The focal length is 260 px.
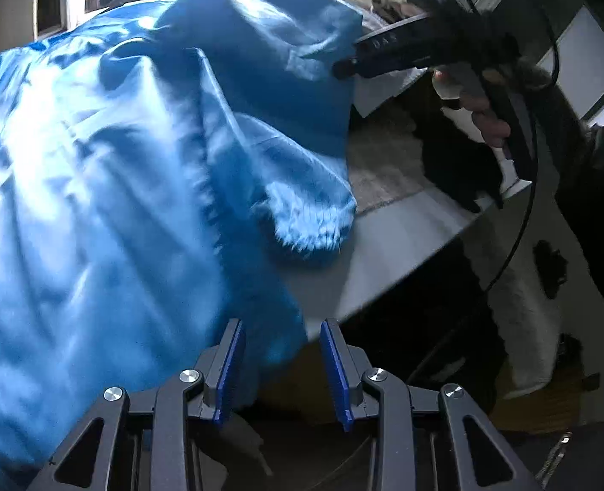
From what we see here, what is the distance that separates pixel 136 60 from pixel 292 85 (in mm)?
158

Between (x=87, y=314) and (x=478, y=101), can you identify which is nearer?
(x=87, y=314)

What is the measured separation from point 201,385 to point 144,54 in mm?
278

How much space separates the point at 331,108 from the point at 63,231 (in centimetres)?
25.5

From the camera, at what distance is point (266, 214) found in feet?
0.47

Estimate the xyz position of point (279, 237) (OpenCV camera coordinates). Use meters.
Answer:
(-0.014, -0.005, 0.157)

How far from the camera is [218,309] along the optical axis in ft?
0.44

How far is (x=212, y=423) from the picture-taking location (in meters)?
0.06

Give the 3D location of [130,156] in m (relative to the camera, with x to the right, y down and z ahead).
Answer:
(-0.119, -0.064, 0.148)

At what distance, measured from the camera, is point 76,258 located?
11.6 centimetres

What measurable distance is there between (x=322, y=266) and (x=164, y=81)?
209 mm

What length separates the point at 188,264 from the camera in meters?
0.14

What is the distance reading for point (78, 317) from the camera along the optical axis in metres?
0.10

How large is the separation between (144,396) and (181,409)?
19 mm

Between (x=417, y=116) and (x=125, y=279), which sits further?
(x=417, y=116)

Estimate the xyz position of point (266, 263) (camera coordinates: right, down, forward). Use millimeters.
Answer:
(-20, 11, 151)

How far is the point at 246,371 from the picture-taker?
0.14 m

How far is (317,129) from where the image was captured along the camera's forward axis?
0.793 ft

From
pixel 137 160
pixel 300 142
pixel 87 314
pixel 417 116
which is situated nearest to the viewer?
pixel 87 314

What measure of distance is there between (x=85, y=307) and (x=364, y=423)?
15.1 centimetres

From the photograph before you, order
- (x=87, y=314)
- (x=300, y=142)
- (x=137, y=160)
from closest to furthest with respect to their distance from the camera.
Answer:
1. (x=87, y=314)
2. (x=137, y=160)
3. (x=300, y=142)

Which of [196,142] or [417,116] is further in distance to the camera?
[417,116]

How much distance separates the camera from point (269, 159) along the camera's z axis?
0.645 ft
